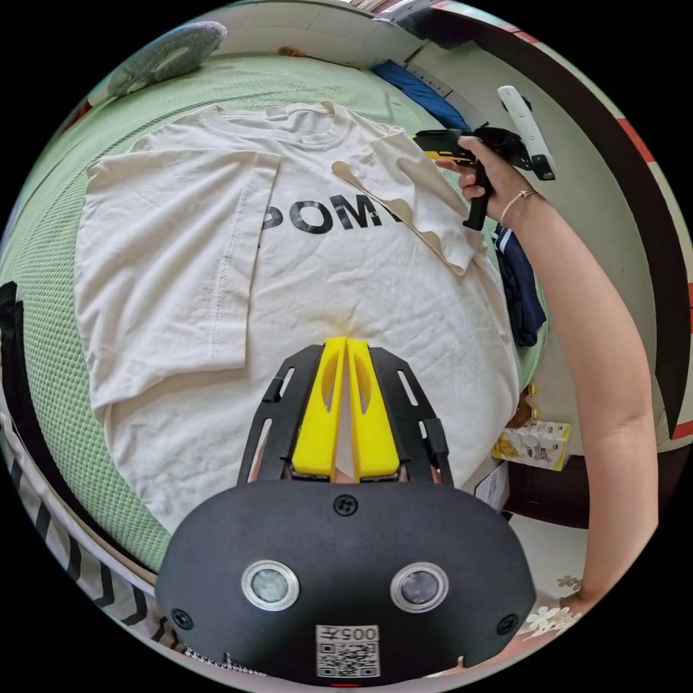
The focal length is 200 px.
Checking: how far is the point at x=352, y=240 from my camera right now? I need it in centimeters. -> Roughly 19.9 centimeters
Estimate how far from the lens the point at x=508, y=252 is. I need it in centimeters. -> Roughly 35.1 centimeters
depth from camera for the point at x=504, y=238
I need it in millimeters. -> Roughly 353 millimeters
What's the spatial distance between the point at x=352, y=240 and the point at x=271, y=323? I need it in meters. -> Roughly 0.123 meters
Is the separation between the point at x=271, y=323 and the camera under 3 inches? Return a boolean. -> False
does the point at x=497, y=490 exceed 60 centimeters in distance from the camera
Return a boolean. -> True
